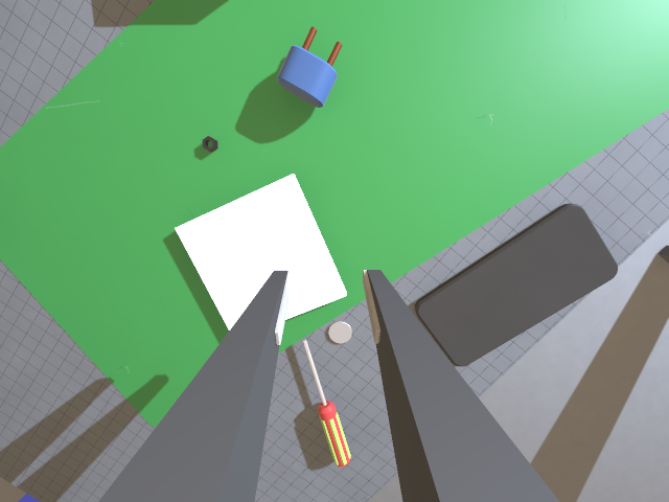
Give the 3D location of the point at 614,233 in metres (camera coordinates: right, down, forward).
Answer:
(0.212, -0.013, 0.223)

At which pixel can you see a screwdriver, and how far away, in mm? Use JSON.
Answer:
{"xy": [330, 423], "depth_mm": 251}

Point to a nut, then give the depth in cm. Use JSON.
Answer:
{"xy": [206, 143], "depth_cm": 22.3}

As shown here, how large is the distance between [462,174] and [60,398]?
1.357 ft

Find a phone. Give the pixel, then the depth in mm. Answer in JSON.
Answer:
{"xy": [517, 284], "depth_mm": 227}

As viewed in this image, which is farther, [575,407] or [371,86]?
[575,407]

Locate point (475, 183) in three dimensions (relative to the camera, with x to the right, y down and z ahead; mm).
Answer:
(105, -51, 221)

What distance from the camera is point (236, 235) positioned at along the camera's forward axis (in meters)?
0.23

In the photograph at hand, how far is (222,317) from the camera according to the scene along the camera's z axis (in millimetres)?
244

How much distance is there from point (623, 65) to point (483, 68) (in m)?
0.09

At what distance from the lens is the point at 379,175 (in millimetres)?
223

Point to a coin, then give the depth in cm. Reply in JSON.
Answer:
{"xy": [340, 332], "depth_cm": 24.9}

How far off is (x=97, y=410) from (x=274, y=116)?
31.7 centimetres

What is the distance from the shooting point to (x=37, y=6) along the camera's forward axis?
0.696 ft

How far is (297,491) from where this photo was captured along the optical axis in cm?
28.8

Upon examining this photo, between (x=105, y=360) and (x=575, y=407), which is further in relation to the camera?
(x=575, y=407)

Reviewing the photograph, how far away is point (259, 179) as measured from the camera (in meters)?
0.23

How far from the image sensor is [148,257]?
0.25 metres

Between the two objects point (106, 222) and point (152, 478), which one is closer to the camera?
point (152, 478)

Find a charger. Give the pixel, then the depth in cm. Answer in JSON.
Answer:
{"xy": [308, 72], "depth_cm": 18.9}

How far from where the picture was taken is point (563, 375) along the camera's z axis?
1227mm

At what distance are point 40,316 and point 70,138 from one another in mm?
161

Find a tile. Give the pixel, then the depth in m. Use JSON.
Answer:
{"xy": [261, 247], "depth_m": 0.230}
